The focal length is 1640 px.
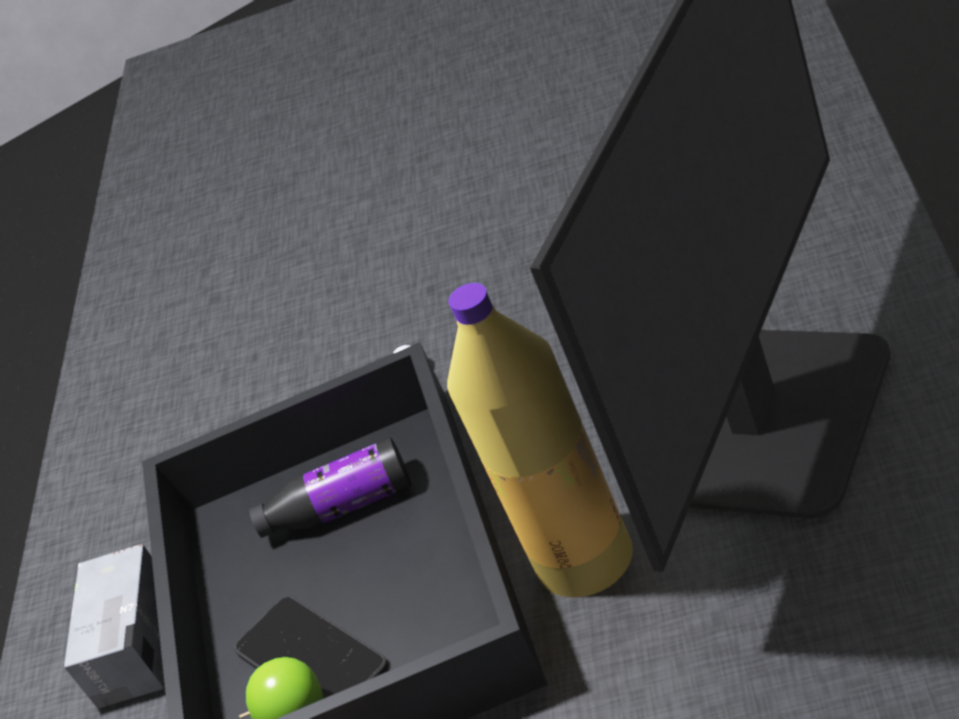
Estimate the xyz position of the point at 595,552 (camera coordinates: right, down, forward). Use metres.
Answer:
(0.097, 0.162, 1.373)

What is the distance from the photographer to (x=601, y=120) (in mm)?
1931

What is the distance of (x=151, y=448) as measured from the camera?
1.756 meters

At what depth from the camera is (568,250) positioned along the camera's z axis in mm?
1100

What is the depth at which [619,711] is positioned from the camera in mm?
1303

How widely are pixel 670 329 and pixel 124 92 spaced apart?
138.5cm

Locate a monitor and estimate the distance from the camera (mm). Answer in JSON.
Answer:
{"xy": [705, 282], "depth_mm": 1310}

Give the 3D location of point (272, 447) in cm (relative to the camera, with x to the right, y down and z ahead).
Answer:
(-20.6, 8.7, 163.1)

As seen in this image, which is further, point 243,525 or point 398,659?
point 243,525

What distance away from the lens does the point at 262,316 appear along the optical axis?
186.8cm

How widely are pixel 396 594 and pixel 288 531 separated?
6.38 inches

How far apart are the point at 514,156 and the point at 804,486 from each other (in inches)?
26.94

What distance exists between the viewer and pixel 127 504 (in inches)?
66.96

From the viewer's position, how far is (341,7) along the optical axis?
2.375 metres

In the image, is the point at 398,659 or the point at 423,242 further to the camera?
the point at 423,242

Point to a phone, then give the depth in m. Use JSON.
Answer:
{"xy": [311, 646], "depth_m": 1.450}

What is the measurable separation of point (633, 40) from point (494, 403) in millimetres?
910

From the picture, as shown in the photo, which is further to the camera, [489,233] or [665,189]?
[489,233]

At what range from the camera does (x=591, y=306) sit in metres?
1.133
